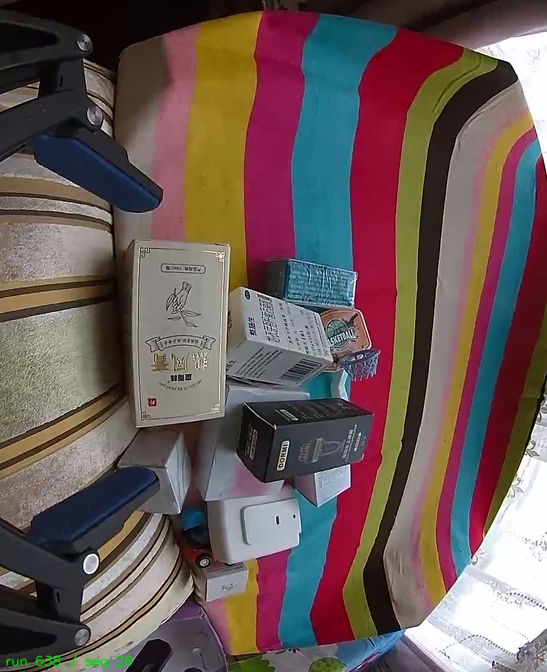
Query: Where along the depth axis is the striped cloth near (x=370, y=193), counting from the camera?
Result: 26.5cm.
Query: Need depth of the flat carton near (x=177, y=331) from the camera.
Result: 14.8cm.
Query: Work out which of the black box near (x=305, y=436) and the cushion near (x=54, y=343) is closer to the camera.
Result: The cushion.
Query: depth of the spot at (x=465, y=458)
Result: 48.4cm.
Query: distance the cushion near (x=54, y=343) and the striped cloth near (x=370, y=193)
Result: 28.3cm.
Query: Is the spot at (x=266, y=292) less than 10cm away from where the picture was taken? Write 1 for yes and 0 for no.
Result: 0
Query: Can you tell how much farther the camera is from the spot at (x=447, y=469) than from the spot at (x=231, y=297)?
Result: 28.6cm.
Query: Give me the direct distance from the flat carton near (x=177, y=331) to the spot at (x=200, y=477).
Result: 11.3cm.
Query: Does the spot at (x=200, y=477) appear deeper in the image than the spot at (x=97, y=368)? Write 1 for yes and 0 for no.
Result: 1
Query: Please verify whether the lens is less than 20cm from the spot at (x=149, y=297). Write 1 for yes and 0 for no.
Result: 1
